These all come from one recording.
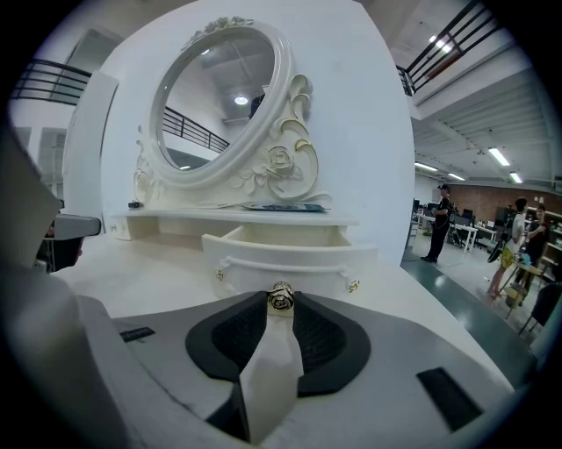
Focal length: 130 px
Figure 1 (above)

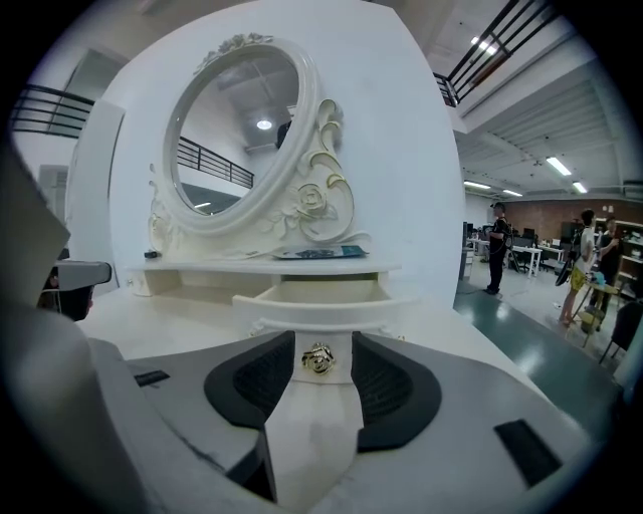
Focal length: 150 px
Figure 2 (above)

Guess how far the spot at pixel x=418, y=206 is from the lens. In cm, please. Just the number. 31.2
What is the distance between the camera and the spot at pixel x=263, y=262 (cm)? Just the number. 21.1
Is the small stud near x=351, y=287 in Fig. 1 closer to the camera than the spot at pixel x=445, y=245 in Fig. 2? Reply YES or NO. YES.
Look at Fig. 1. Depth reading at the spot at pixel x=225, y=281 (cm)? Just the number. 11.9
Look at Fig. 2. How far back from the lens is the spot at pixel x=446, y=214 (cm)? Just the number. 31.4
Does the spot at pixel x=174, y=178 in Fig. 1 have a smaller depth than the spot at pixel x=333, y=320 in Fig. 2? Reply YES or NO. NO.
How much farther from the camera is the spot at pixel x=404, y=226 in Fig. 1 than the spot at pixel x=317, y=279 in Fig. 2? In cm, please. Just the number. 10.8
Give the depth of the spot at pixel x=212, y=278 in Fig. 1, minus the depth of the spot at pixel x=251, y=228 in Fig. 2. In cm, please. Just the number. -19.3
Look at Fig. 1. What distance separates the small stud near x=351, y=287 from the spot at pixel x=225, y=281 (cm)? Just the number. 12.3
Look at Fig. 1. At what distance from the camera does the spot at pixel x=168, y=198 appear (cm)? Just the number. 34.1
